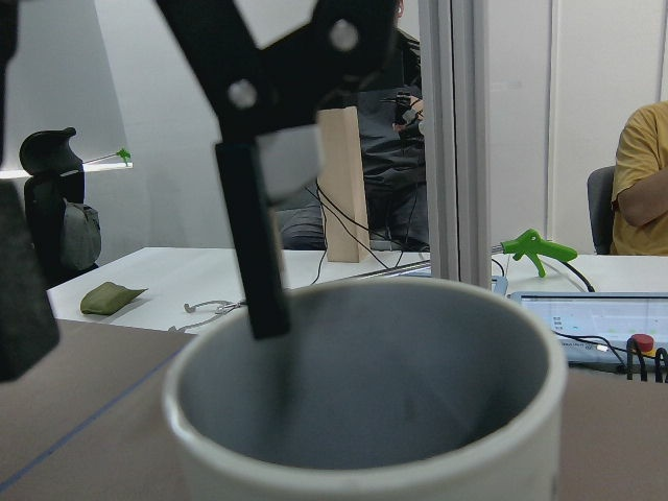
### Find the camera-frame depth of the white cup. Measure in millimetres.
Roughly 142 millimetres.

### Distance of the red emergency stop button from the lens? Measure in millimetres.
I'd estimate 674 millimetres.

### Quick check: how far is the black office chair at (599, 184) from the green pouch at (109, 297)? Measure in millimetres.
Estimated: 1416 millimetres.

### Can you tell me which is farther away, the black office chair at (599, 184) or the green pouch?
The black office chair, it's more distant.

